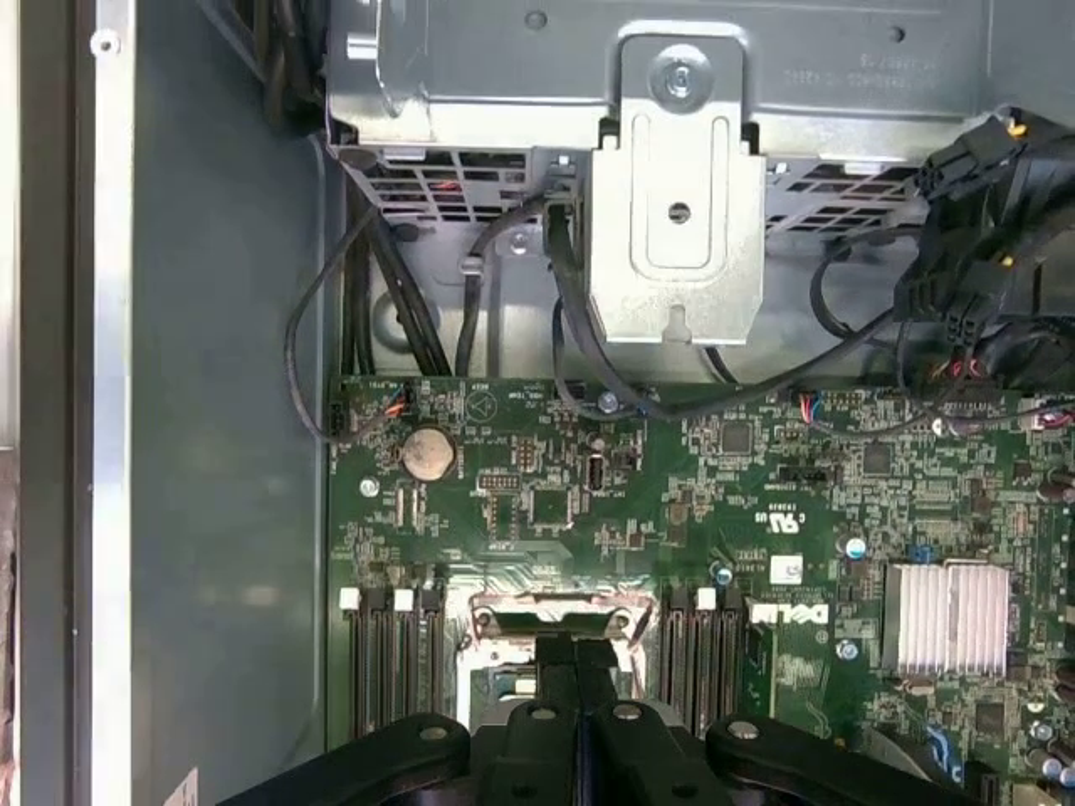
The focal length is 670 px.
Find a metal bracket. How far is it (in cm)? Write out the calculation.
Location: (677, 183)
Opposite edges: (676, 37), (676, 340)
Size in pixels = 340 − 37 = 303 px
Real size ≈ 8.4 cm
Depth = focal length × real size ÷ size in pixels = 670 × 8.4 ÷ 303 = 18.6 cm
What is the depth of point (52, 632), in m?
0.118
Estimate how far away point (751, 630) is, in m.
0.260
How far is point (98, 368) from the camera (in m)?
0.117
